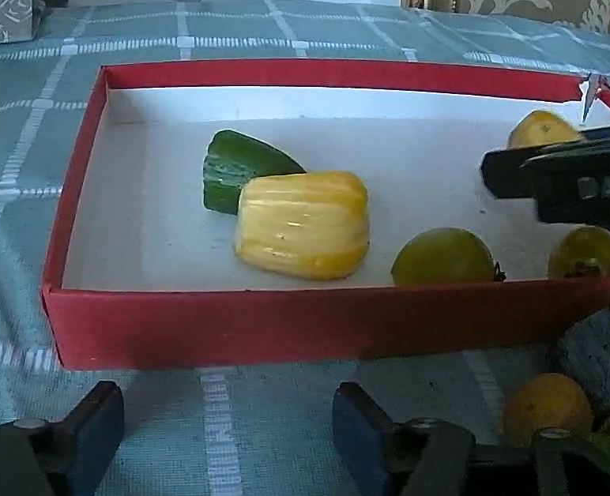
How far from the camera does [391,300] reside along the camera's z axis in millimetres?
174

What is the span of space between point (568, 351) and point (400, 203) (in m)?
0.117

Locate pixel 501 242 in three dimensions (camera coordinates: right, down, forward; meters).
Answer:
(0.088, -0.003, 0.255)

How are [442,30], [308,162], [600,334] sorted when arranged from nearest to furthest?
[600,334] → [308,162] → [442,30]

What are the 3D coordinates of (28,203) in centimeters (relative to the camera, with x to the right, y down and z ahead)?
(-12.4, -2.1, 24.6)

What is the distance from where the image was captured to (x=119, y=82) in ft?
0.990

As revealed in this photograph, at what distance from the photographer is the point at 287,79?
32.3 cm

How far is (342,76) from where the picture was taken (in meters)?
0.330

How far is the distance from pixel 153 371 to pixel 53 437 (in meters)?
0.080

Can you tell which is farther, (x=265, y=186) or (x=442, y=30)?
(x=442, y=30)

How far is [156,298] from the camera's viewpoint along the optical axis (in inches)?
6.21

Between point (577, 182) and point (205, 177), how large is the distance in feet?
0.457

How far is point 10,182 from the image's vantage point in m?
0.257

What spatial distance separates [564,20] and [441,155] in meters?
0.616

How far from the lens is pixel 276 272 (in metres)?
0.218

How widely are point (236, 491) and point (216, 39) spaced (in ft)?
1.231

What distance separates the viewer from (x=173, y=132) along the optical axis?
30.7 cm

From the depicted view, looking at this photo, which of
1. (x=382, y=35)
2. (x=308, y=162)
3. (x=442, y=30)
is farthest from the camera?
(x=442, y=30)

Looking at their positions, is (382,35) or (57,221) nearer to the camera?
(57,221)

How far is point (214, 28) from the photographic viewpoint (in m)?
0.481

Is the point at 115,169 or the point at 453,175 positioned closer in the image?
the point at 115,169

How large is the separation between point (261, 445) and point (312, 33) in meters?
0.405

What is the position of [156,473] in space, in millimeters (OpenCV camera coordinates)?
(-39, 61, 148)
